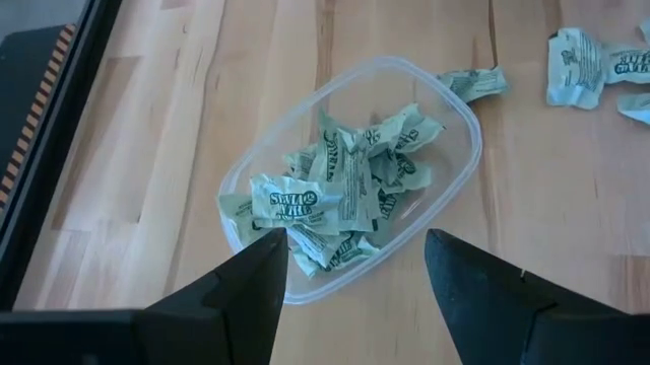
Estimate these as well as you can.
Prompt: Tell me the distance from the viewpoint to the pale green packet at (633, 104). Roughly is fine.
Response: 19 cm

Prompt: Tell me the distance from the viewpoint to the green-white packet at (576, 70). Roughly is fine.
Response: 20 cm

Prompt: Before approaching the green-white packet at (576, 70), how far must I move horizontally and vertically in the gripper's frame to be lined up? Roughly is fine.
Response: right by 14 cm, up by 5 cm

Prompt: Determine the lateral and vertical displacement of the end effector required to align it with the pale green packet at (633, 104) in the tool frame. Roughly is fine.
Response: right by 17 cm, up by 3 cm

